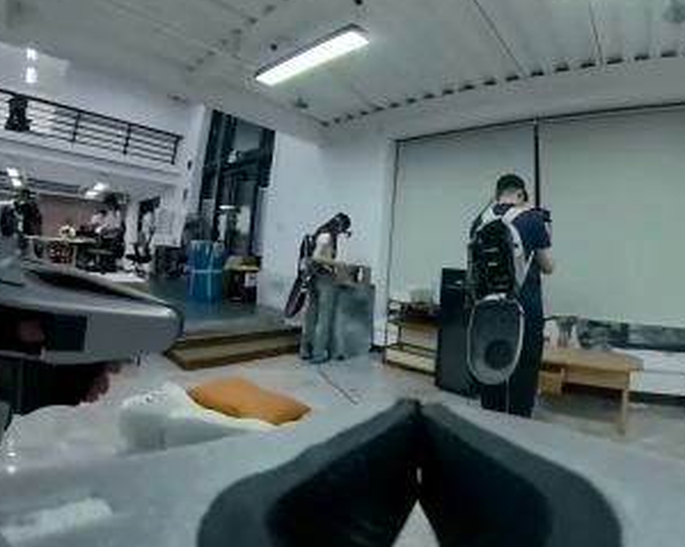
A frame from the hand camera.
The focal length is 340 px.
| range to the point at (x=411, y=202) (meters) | 4.10 |
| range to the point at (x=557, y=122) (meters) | 2.82 |
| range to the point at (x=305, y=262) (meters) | 3.70 |
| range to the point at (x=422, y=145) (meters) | 3.98 |
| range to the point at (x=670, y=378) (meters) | 2.00 |
